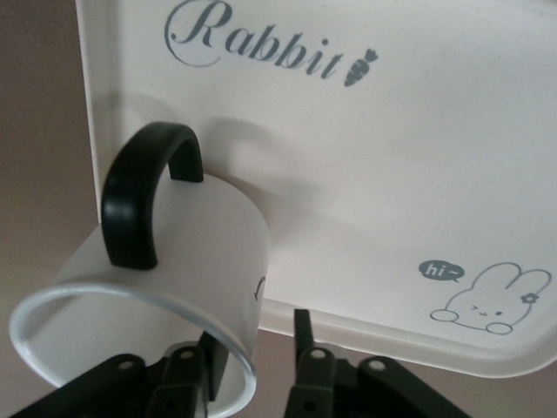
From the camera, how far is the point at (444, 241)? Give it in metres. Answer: The camera is 0.188 metres from the point at (444, 241).
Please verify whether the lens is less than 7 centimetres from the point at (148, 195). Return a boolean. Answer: false
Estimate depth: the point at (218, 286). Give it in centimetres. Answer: I'd estimate 12.2 centimetres.
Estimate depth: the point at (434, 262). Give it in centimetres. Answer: About 19.8 centimetres from the camera.
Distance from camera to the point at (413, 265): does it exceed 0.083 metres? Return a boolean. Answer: true
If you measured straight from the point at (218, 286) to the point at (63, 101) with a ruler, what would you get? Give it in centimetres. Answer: Around 12.3 centimetres.
